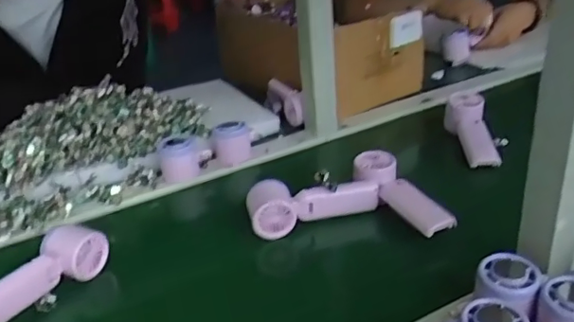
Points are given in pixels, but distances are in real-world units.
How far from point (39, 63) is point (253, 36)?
0.38m

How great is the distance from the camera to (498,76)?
1026mm

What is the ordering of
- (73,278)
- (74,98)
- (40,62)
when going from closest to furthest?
(73,278)
(74,98)
(40,62)

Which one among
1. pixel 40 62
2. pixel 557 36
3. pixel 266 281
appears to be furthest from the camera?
pixel 40 62

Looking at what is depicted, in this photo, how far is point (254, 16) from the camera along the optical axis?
3.367ft

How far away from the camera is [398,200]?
2.227ft

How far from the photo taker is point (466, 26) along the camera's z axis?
108.2 centimetres

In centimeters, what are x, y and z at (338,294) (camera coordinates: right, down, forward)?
(6.8, 17.4, 72.9)

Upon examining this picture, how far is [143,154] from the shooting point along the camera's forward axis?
0.82 m

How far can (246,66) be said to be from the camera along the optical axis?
1104 mm

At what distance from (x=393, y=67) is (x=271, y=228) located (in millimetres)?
431

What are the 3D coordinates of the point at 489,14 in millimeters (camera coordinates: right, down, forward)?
(386, -280, 1063)

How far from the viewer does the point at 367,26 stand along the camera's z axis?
35.71 inches

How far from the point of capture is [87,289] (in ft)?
2.12

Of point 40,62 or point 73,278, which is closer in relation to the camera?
point 73,278

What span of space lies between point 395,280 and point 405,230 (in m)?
0.07

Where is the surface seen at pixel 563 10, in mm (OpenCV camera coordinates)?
(235, -128, 474)

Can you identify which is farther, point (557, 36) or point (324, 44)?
point (324, 44)

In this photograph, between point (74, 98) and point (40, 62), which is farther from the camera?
point (40, 62)

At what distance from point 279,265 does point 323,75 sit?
1.013 feet

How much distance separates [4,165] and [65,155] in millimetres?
81

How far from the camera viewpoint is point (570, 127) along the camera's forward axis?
0.48 metres

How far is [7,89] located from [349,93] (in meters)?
0.58
